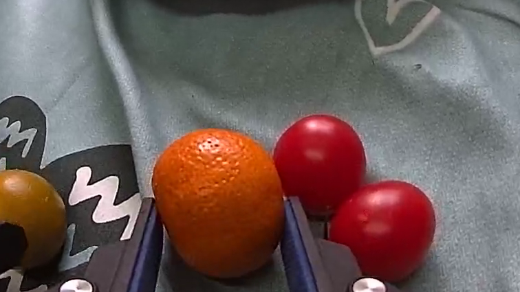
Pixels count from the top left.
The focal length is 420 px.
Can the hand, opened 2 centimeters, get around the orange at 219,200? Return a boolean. False
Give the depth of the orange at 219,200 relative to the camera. 10.5 centimeters.
